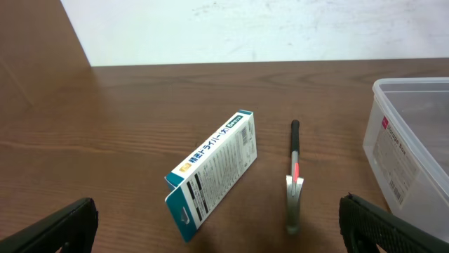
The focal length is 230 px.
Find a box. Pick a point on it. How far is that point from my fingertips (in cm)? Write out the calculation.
Where the fingertips would meet: at (224, 207), depth ~ 9.5 cm
Box: at (201, 179), depth ~ 23.0 cm
Forward = object depth - fingertip depth = 23.0 - 9.5 = 13.5 cm
Right of the fingertips ~ -2.4 cm
Down from the fingertips ~ 1.9 cm
Total distance = sqrt(forward**2 + right**2 + down**2) = sqrt(13.5**2 + (-2.4)**2 + 1.9**2) = 13.8 cm
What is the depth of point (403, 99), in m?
0.273
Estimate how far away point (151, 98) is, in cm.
49.8
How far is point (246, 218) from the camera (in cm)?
25.8
